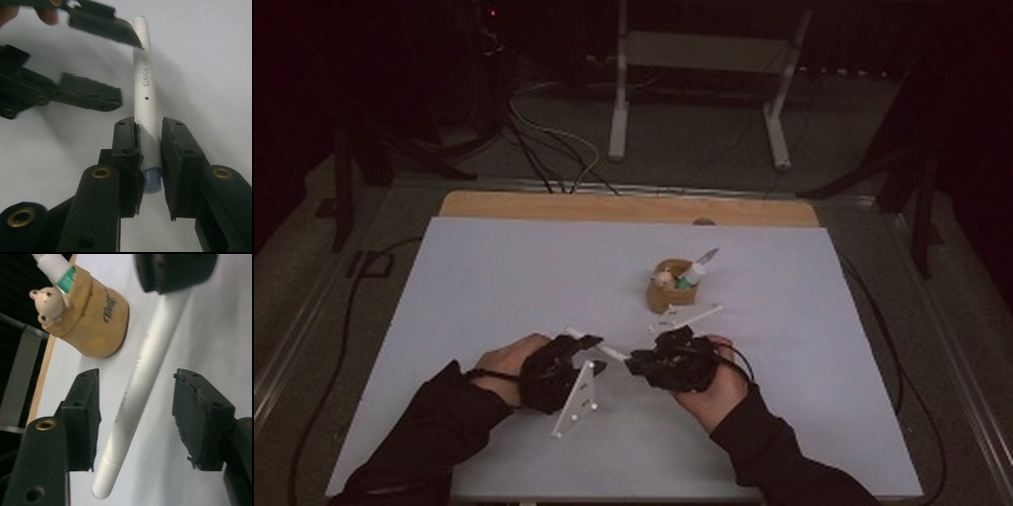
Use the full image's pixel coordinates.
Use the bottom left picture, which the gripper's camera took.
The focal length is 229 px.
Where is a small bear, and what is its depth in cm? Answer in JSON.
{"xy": [48, 303], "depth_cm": 20.4}
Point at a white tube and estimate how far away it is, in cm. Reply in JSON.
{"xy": [56, 267], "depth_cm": 23.0}
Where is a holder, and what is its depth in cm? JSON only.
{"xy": [97, 317], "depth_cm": 23.5}
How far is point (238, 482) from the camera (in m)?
0.067
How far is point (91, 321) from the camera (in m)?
0.234
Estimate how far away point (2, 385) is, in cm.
164.6
